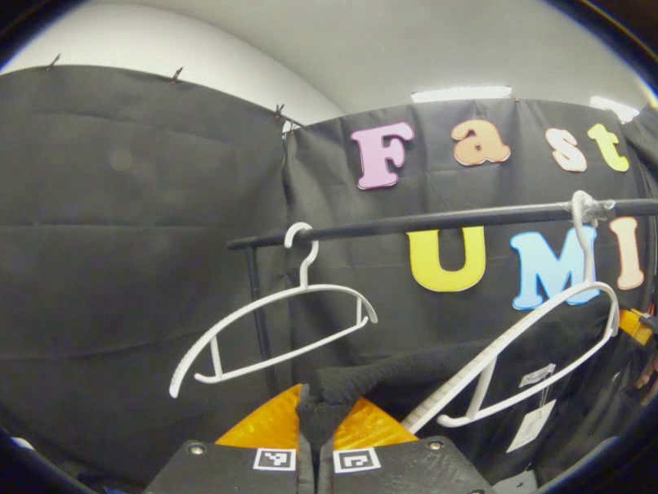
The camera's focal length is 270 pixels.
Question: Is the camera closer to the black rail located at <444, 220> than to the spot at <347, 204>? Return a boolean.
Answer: True

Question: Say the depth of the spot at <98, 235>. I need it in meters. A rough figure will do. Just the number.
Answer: 0.50

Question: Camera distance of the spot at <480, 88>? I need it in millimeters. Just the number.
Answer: 2246

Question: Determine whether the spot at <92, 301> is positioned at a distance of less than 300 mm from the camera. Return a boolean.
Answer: False

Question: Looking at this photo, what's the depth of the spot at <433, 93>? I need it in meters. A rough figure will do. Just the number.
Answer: 2.71

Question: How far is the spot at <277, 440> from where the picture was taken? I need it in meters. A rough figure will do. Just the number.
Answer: 0.07

